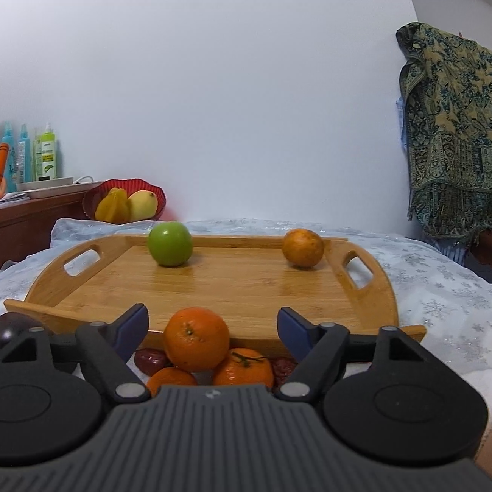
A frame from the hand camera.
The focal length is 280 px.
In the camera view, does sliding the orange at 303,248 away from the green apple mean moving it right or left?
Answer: right
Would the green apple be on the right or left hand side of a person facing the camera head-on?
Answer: right
